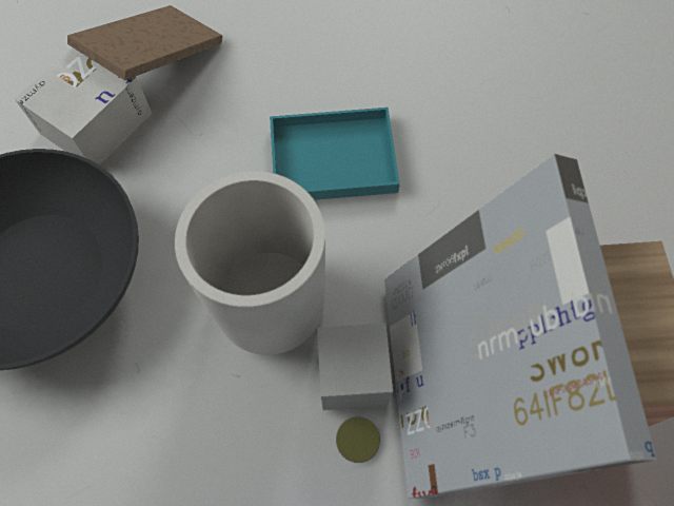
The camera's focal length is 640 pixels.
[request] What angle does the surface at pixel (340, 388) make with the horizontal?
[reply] 0°
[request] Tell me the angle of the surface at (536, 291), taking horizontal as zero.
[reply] 64°
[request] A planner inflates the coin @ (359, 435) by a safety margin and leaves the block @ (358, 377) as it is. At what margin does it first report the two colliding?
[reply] 4mm
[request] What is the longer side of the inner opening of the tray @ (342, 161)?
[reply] 64mm
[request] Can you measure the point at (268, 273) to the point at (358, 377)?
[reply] 77mm
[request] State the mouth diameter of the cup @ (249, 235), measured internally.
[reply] 51mm
